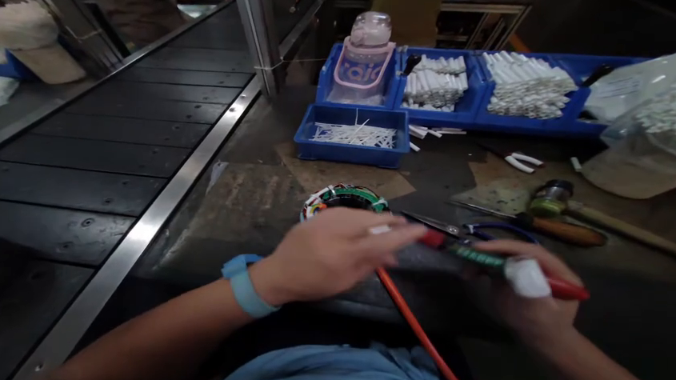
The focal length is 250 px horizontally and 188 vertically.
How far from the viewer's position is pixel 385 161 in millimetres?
445

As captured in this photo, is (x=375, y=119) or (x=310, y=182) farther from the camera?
(x=375, y=119)

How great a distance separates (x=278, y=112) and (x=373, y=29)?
0.914 feet

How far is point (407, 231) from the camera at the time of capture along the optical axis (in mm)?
215

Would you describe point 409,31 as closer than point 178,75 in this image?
No

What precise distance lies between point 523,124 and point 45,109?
43.38 inches

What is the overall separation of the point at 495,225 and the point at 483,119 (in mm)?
273

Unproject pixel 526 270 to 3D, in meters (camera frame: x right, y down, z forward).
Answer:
(0.139, 0.079, 0.204)

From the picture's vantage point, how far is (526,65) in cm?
47.5

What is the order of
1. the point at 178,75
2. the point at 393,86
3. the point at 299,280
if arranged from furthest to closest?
the point at 178,75 > the point at 393,86 > the point at 299,280

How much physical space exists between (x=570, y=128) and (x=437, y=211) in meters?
0.35

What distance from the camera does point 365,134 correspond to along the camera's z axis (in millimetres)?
510

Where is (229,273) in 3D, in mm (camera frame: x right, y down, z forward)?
(-100, 101, 225)

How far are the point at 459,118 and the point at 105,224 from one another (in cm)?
67.9

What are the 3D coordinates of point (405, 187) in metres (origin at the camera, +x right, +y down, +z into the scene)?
(0.114, -0.006, 0.446)

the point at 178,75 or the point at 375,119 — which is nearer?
the point at 375,119

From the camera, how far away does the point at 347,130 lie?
1.684ft

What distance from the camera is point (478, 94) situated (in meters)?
0.49

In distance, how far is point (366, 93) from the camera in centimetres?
53.6

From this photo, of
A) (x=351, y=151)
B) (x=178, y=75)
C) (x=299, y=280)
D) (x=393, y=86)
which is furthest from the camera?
(x=178, y=75)

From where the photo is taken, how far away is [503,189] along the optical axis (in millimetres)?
454

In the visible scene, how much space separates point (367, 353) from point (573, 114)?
63.7 cm

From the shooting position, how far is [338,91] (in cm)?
56.9
